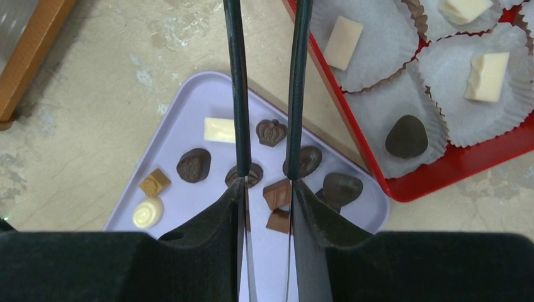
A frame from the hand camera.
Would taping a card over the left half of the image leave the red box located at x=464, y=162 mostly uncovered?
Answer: Yes.
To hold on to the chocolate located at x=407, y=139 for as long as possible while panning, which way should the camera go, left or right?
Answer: Right.
